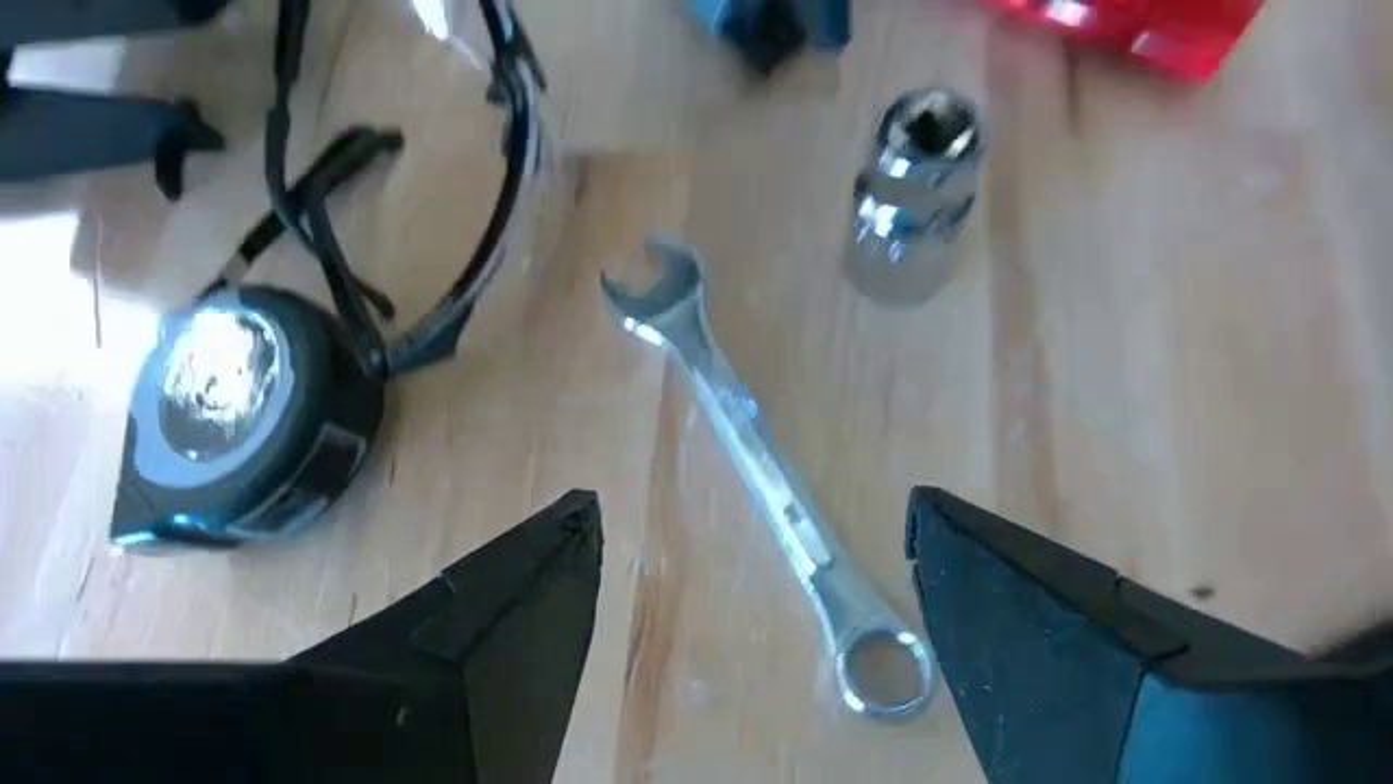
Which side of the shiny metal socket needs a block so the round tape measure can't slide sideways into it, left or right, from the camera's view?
left
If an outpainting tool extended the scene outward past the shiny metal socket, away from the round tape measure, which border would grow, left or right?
right
